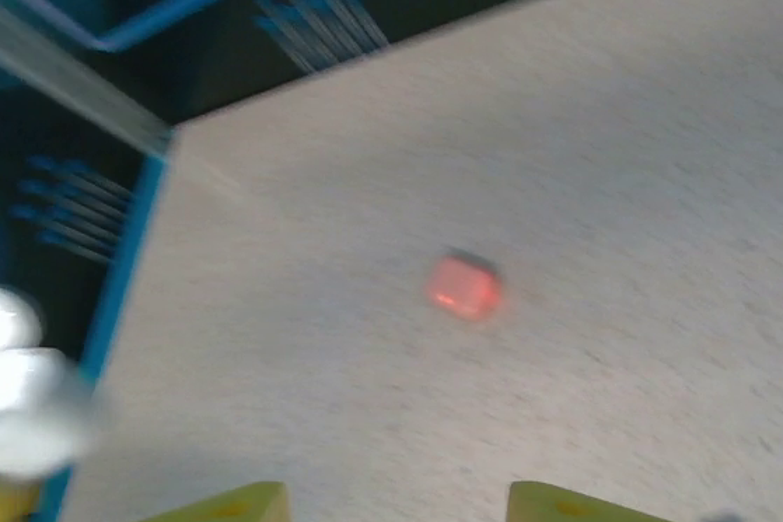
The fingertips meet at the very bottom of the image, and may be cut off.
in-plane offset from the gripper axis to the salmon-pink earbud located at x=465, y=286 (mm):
58 right; 107 down
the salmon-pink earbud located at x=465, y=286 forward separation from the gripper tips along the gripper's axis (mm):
329
